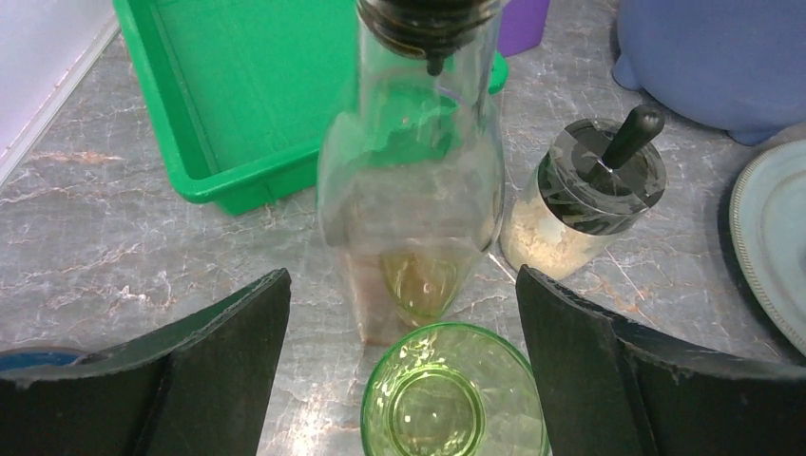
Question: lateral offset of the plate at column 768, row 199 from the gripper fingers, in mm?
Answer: 291 mm to the right

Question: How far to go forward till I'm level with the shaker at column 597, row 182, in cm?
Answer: 7.0 cm

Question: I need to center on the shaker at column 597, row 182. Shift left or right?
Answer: right

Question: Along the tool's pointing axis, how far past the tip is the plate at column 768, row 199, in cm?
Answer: 14.5 cm

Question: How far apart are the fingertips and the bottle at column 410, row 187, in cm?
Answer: 5.6 cm

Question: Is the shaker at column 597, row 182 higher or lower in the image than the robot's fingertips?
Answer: higher

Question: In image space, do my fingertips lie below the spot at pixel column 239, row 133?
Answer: yes

